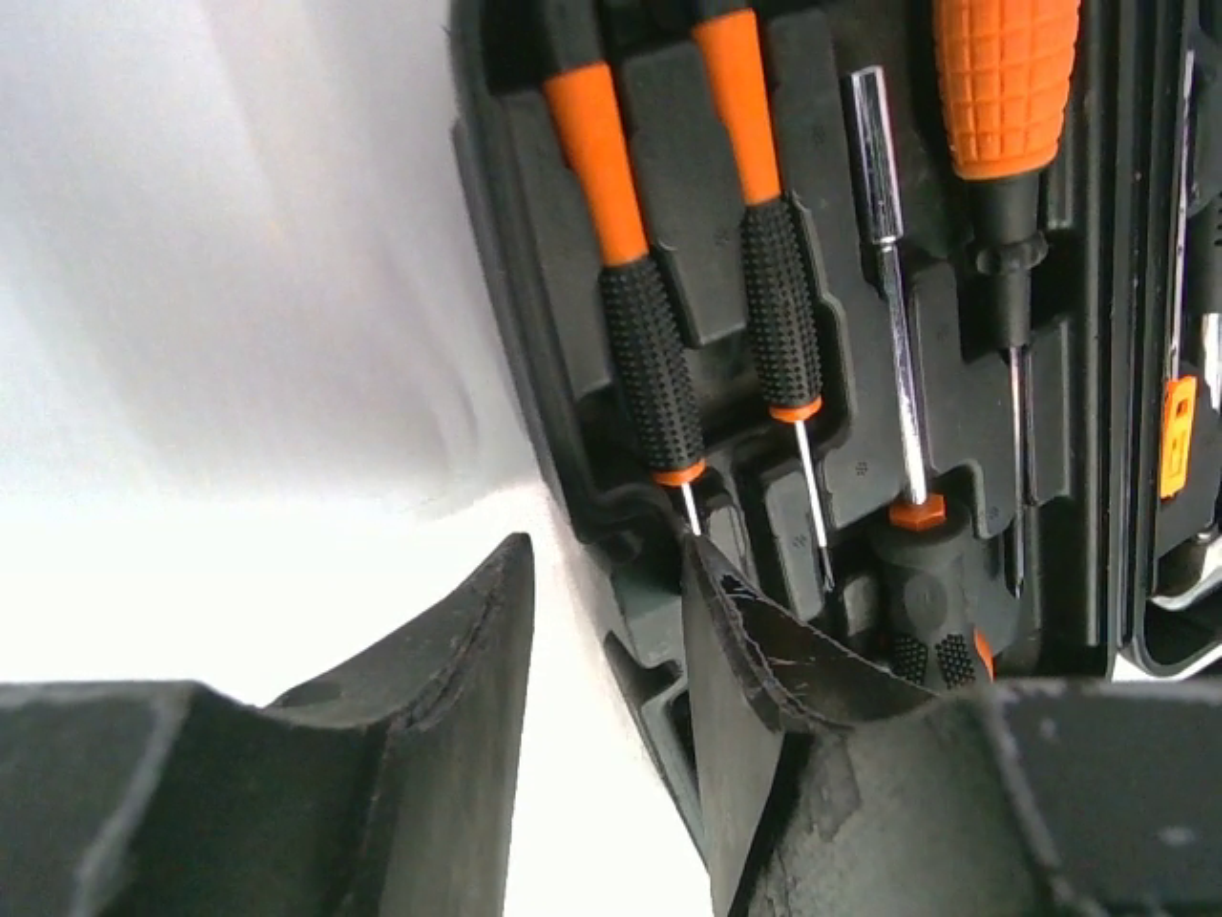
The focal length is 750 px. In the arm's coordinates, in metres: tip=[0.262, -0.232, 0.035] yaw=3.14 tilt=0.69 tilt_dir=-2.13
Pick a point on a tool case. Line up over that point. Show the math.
Tool case: at (697, 251)
Where the gripper would land: (605, 552)
Offset right in the image ≈ 0.019 m
Offset up in the image ≈ 0.058 m
Image right, in the arm's axes = (cos(yaw), sin(yaw)) = (cos(3.14), sin(3.14)) = (-1.000, 0.002)
Image up, in the arm's axes = (-sin(yaw), cos(yaw)) = (-0.002, -1.000)
Move = offset right * image right + offset up * image up = 0.019 * (-1.000, 0.002) + 0.058 * (-0.002, -1.000) = (-0.019, -0.058) m
Target = tip + move = (0.262, -0.232) + (-0.019, -0.058) = (0.243, -0.290) m
Distance to move = sqrt((-0.019)^2 + (-0.058)^2) = 0.061 m
Lined up before the move (within 0.02 m)? 0.061 >= 0.02, so no
